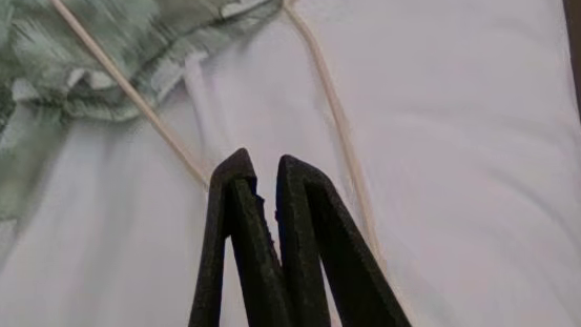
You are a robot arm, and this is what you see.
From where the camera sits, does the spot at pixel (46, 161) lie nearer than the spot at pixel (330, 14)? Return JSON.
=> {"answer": true}
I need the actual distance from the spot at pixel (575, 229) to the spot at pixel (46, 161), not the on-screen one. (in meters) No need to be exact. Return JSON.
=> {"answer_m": 0.27}
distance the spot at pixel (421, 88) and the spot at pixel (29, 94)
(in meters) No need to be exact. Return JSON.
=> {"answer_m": 0.20}
